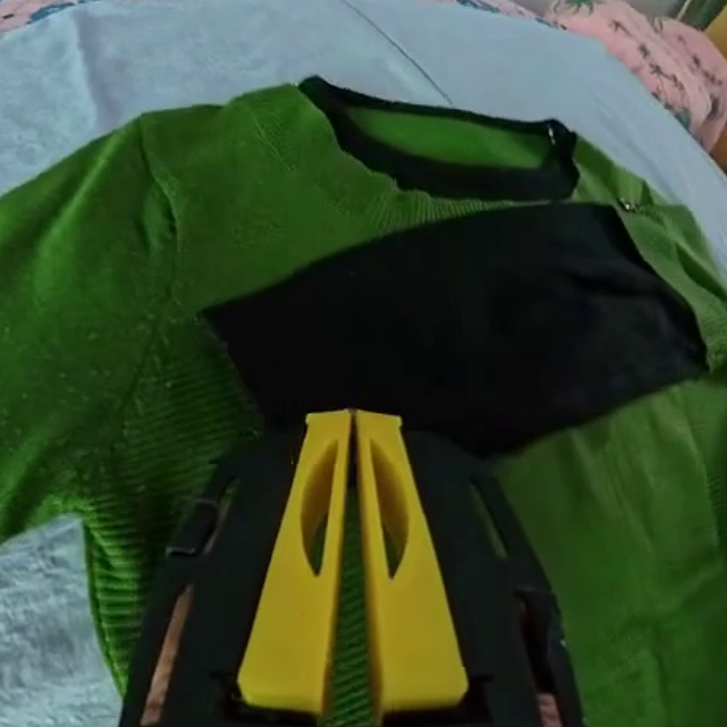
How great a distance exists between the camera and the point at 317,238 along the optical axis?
278 millimetres

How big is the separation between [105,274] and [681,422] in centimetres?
43.0

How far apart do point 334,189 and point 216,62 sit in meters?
0.202

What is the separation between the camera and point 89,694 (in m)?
0.141

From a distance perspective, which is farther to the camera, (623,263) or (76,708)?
(623,263)

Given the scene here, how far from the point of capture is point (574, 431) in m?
0.251

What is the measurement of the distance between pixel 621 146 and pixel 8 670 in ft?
2.618

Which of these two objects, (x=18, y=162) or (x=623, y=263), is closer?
(x=18, y=162)

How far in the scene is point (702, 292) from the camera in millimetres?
380

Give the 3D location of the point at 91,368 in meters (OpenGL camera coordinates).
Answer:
(-0.137, 0.001, -0.203)

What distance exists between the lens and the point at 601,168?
0.440 metres

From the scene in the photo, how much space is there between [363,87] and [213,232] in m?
0.246

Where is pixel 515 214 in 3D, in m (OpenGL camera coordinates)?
(0.118, 0.118, -0.334)

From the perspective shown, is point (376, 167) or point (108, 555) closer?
point (108, 555)

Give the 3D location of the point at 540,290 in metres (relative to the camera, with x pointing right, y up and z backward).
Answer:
(0.122, 0.052, -0.297)

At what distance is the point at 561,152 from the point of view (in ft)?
1.427

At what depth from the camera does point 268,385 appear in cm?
22.0

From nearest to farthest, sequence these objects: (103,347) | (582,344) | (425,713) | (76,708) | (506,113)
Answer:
(425,713), (76,708), (103,347), (582,344), (506,113)

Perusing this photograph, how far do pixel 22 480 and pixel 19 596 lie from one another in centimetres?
5.6

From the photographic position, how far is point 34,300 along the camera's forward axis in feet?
0.685

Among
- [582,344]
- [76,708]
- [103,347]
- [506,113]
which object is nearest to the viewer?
[76,708]

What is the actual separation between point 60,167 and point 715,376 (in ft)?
1.839

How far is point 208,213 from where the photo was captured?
0.264m
